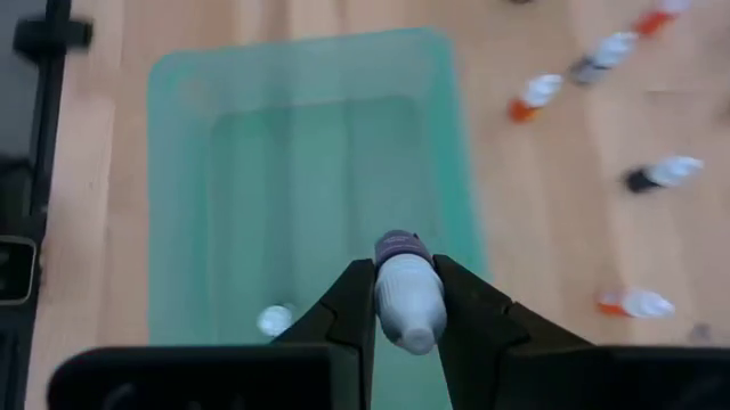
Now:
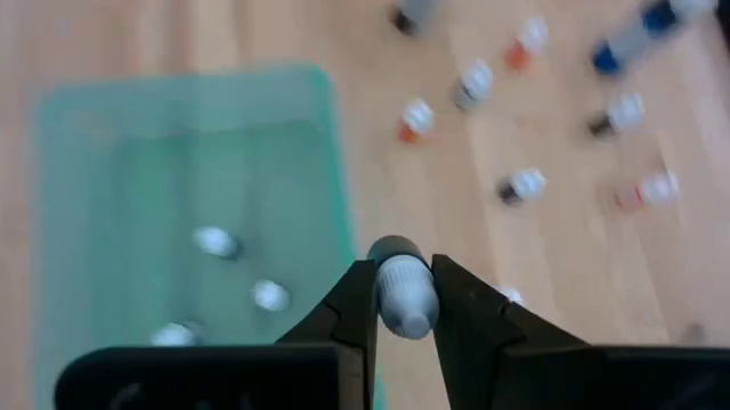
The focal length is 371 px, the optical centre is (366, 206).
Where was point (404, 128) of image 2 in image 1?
[516, 107]
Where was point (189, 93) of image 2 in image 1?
[299, 59]
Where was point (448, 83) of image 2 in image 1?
[570, 56]
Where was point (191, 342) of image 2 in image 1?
[290, 322]
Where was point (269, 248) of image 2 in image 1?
[369, 230]
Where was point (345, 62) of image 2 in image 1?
[451, 31]
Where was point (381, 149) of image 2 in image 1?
[491, 128]
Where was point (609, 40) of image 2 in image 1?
out of view
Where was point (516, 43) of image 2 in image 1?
[651, 9]
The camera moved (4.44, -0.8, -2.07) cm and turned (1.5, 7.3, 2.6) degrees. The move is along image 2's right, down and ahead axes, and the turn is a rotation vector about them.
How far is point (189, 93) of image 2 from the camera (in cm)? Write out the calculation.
Match in image 1: (299, 59)
Lens distortion: small
Without the rotation = (299, 59) rotated by (-1.5, -7.3, -2.6) degrees = (243, 70)
Shift in x = 243 - 189 = 54 px
Pixels from centre = 243 - 366 = -123 px
Depth = (focal length · move right - pixels from centre · move ahead) / shift = (371 · 4.44 - (-123) · (-2.07)) / 54 = (1647.24 - 254.61) / 54 = 1392.63 / 54 = 25.8 cm
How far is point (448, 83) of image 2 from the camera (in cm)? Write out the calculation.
Match in image 1: (570, 56)
Lens distortion: small
Without the rotation = (570, 56) rotated by (-1.5, -7.3, -2.6) degrees = (504, 68)
Shift in x = 504 - 448 = 56 px
Pixels from centre = 504 - 366 = 138 px
Depth = (focal length · move right - pixels from centre · move ahead) / shift = (371 · 4.44 - 138 · (-2.07)) / 56 = (1647.24 - (-285.66)) / 56 = 1932.9 / 56 = 34.5 cm
